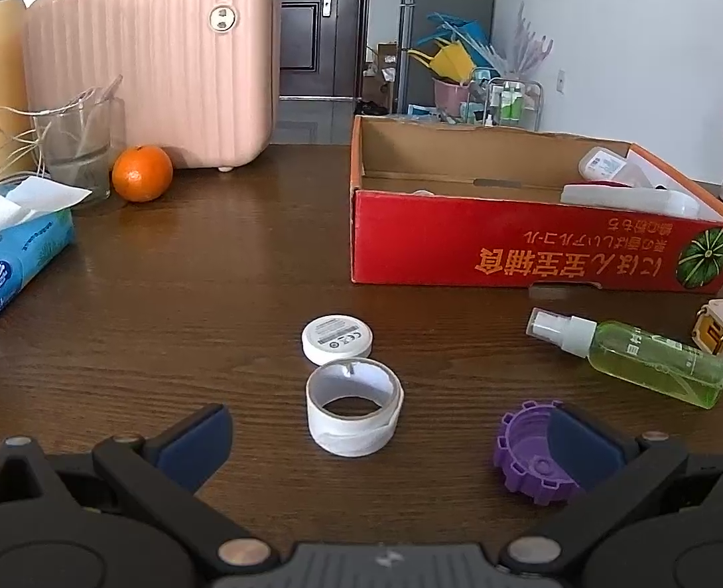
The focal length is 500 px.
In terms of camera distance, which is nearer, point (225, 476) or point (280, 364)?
point (225, 476)

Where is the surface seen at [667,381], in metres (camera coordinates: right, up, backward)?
(0.178, -0.052, -0.247)

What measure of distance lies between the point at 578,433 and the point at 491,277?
0.804 feet

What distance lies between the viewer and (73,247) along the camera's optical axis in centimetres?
39.0

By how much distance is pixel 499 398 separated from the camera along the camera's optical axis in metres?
0.260

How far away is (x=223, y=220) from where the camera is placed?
43.8 cm

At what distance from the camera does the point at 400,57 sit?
9.456 ft

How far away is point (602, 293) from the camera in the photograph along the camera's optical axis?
35.4 cm

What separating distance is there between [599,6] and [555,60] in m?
0.416

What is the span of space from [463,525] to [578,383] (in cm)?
12.2

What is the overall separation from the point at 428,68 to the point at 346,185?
253.2 cm

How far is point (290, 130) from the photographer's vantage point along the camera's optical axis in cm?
358.1

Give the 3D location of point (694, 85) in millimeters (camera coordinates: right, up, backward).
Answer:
(811, 513, -940)

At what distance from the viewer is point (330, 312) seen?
0.324 meters

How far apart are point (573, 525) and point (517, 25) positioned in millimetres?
2703

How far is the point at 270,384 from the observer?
26.5 centimetres

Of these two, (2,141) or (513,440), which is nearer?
(513,440)

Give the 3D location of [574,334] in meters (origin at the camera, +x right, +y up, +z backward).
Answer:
(0.126, -0.025, -0.274)

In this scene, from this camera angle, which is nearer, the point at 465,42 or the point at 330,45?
the point at 465,42

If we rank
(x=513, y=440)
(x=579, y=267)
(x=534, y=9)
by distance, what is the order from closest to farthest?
(x=513, y=440) → (x=579, y=267) → (x=534, y=9)

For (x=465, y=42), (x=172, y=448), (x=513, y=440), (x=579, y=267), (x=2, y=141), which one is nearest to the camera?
(x=172, y=448)

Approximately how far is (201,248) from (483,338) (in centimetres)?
23.4

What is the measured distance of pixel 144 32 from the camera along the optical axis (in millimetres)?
434
